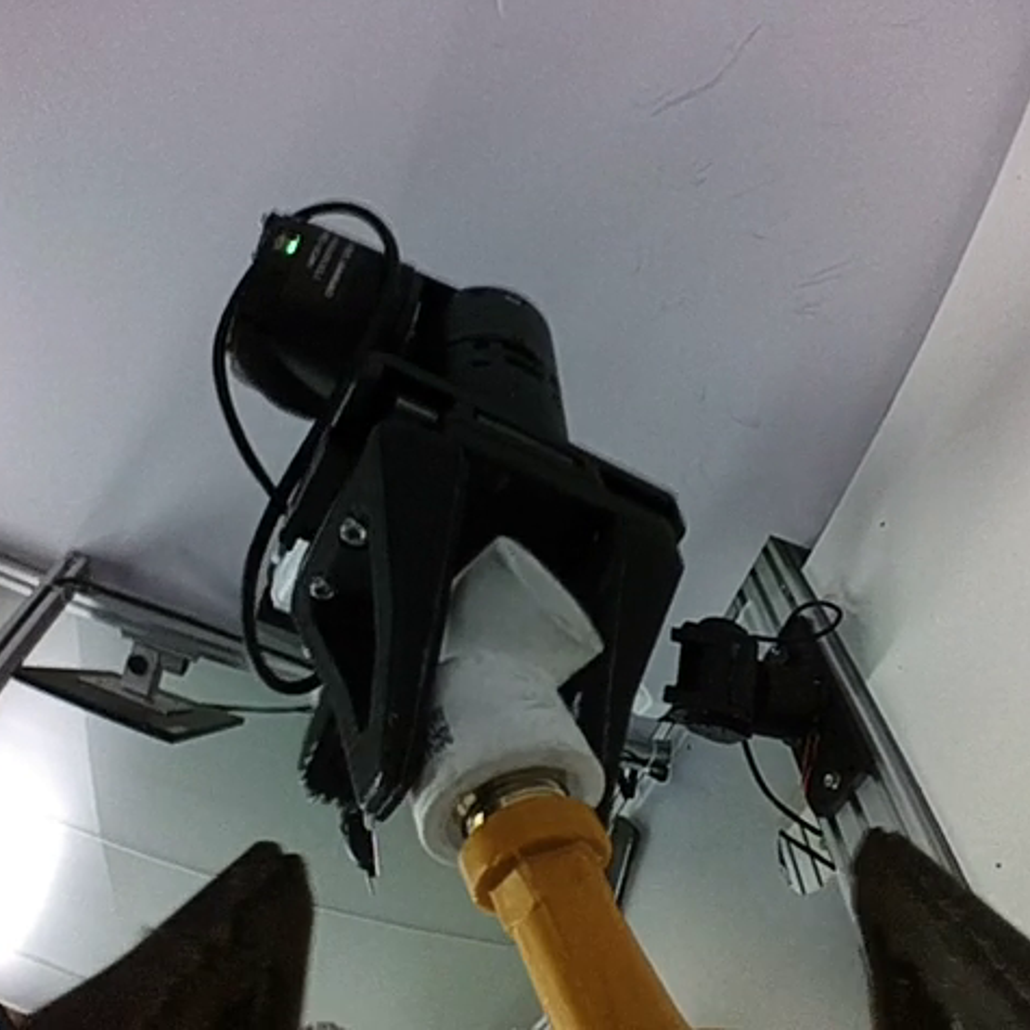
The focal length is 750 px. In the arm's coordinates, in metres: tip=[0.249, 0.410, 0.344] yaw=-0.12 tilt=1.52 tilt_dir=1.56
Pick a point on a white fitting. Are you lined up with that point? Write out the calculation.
White fitting: pixel (517, 638)
Going straight down, the gripper lands: right of the image
Offset right in the image ≈ -0.014 m
Offset up in the image ≈ 0.061 m
Image right, in the arm's axes = (cos(yaw), sin(yaw)) = (cos(-0.12), sin(-0.12)) = (0.993, -0.120)
Image up, in the arm's axes = (-sin(yaw), cos(yaw)) = (0.120, 0.993)
Move = offset right * image right + offset up * image up = -0.014 * (0.993, -0.120) + 0.061 * (0.120, 0.993) = (-0.007, 0.062) m
New position = tip + move = (0.249, 0.410) + (-0.007, 0.062) = (0.242, 0.472) m
Distance to move = sqrt((-0.007)^2 + 0.062^2) = 0.062 m
Lined up (within 0.02 m)? 0.062 >= 0.02, so no
